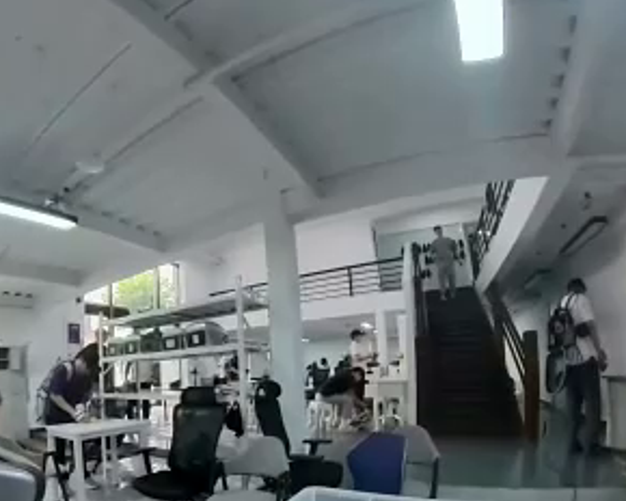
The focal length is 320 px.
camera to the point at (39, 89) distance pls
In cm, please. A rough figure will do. Around 149 cm
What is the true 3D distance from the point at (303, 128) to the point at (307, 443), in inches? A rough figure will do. Around 96 in
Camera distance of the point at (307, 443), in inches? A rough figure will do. Around 95 in
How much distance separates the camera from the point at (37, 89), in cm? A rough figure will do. Around 149 cm
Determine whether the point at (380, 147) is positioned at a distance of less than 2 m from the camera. No
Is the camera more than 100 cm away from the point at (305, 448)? Yes
